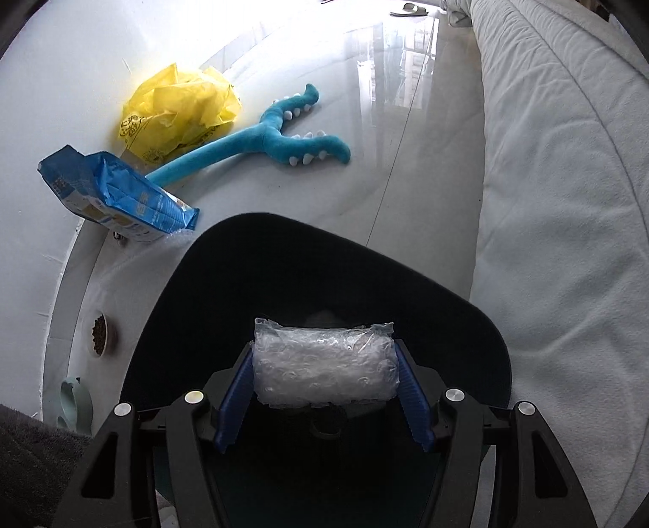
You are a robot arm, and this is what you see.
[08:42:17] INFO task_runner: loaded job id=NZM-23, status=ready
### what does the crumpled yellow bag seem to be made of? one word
plastic

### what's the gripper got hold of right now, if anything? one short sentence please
it's holding a clear, crinkly plastic packet between its jaws.

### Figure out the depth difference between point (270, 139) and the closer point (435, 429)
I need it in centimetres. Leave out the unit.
44.0

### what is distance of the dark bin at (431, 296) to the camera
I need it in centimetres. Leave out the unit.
12.8

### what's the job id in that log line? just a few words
job id NZM-23

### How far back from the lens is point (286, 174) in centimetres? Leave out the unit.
51.5

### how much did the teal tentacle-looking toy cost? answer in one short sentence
i can't tell its price from a photo.

